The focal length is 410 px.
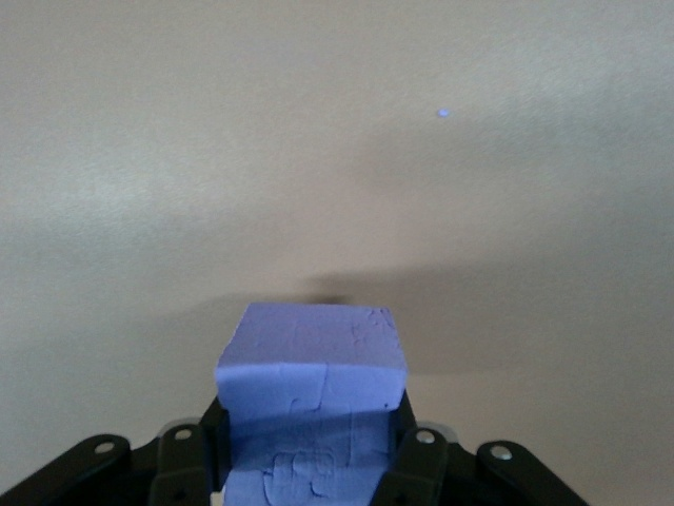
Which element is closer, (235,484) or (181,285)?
(235,484)

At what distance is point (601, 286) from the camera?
0.732 ft

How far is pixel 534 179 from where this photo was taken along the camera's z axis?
21.2 centimetres

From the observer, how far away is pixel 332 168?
0.698ft

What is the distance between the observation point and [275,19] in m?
0.198

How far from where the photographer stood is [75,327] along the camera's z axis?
0.235 meters

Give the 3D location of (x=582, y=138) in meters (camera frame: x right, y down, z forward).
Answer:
(0.124, -0.061, 0.207)

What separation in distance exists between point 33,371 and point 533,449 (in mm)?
305

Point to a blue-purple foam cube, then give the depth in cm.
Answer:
(312, 395), 12.8 cm

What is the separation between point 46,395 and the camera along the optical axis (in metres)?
0.245

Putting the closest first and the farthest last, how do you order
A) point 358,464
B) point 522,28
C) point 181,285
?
point 358,464 → point 522,28 → point 181,285

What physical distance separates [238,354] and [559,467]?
22.6cm

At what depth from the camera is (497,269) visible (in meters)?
0.222

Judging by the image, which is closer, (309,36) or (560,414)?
(309,36)

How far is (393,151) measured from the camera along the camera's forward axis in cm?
21.0

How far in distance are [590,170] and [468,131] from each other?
67 millimetres

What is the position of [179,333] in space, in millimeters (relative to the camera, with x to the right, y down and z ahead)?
(-93, 44, 235)
